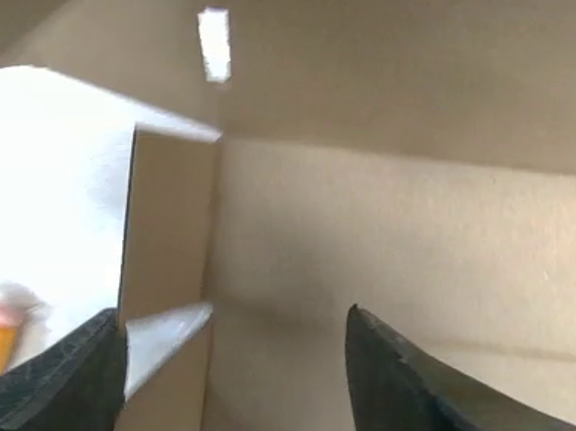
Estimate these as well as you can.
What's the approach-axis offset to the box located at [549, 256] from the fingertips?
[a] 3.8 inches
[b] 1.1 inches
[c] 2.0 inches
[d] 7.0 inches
[b]
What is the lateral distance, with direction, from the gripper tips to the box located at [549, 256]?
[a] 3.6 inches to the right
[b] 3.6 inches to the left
[a]
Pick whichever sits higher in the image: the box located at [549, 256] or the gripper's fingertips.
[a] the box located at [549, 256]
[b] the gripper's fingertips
[a]
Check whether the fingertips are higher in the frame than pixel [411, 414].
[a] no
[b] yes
[b]
